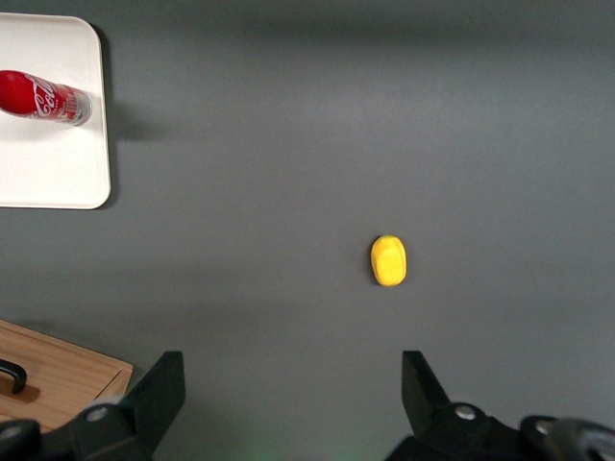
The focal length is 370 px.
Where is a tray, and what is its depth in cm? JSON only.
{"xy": [54, 163], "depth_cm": 54.7}
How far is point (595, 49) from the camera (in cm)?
55.1
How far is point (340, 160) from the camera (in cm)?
56.5
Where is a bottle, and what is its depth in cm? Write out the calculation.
Pixel: (29, 96)
Opposite edges: (40, 118), (48, 81)
Size in the image = sqrt((48 - 40)^2 + (118 - 81)^2) = 38 px
Actual size ≈ 4.7 cm
Distance from the camera = focal length * actual size / size in the image = 370 * 4.7 / 38 = 45.8 cm
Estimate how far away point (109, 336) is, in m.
0.60
